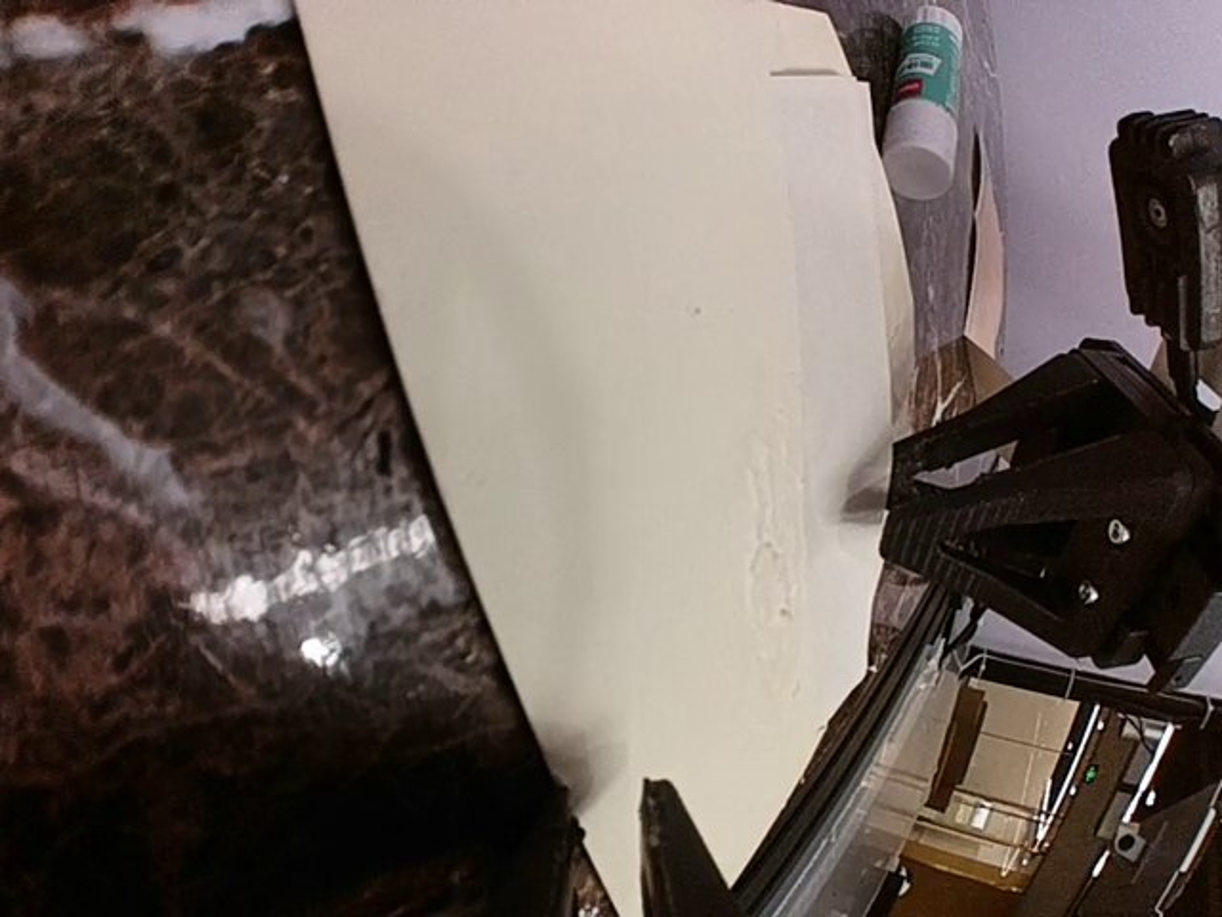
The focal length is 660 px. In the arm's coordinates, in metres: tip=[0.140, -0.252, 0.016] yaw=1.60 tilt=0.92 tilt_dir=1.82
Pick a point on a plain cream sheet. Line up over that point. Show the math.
Plain cream sheet: pixel (569, 191)
Going straight down, the gripper lands at: (577, 792)
Gap right in the picture ≈ 0.002 m
Gap up in the picture ≈ 0.089 m
Picture right, in the arm's axes = (cos(yaw), sin(yaw)) = (cos(1.60), sin(1.60)) = (-0.029, 1.000)
Picture up, in the arm's axes = (-sin(yaw), cos(yaw)) = (-1.000, -0.029)
Move = gap right × picture right + gap up × picture up = 0.002 × (-0.029, 1.000) + 0.089 × (-1.000, -0.029) = (-0.089, -0.001) m
Target = tip + move = (0.140, -0.252) + (-0.089, -0.001) = (0.051, -0.253) m
Length of the move = √((-0.089)² + (-0.001)²) = 0.089 m
Lined up before the move (within 0.02 m)? 0.089 ≥ 0.02, so no
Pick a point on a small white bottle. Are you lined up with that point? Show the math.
Small white bottle: pixel (923, 123)
Going straight down, the gripper lands at: (577, 792)
Gap right in the picture ≈ 0.142 m
Gap up in the picture ≈ 0.132 m
Picture right, in the arm's axes = (cos(yaw), sin(yaw)) = (cos(1.60), sin(1.60)) = (-0.029, 1.000)
Picture up, in the arm's axes = (-sin(yaw), cos(yaw)) = (-1.000, -0.029)
Move = gap right × picture right + gap up × picture up = 0.142 × (-0.029, 1.000) + 0.132 × (-1.000, -0.029) = (-0.136, 0.138) m
Target = tip + move = (0.140, -0.252) + (-0.136, 0.138) = (0.004, -0.114) m
Length of the move = √((-0.136)² + 0.138²) = 0.194 m
Lined up (within 0.02 m)? 0.194 ≥ 0.02, so no
